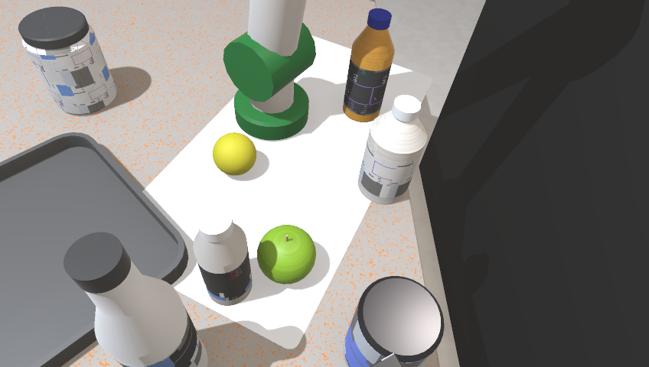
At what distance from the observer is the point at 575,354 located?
0.72 m

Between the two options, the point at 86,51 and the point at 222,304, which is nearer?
the point at 222,304

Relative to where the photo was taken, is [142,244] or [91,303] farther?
[142,244]

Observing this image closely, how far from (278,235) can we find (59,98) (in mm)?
391

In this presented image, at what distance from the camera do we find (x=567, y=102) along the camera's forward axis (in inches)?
30.27

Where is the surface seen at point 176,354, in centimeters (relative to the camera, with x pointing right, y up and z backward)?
(-11.4, -13.2, -32.0)

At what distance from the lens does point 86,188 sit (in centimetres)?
52.7

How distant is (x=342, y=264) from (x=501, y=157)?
0.67 meters

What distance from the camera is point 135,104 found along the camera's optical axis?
0.63m

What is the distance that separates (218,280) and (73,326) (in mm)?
164

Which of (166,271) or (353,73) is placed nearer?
(166,271)

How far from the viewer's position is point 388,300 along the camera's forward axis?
356 mm

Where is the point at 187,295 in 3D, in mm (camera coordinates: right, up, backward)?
(-151, -123, -456)

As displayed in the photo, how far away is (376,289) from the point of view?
0.36 m

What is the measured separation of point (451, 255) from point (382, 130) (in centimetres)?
92.8

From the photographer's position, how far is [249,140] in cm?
53.9

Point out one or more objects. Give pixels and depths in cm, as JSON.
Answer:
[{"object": "bottle", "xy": [392, 152], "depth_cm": 47.3}, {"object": "can", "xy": [394, 324], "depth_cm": 34.3}, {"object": "jar", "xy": [68, 59], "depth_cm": 53.4}]

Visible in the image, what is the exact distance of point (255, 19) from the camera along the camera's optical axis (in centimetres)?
48.0
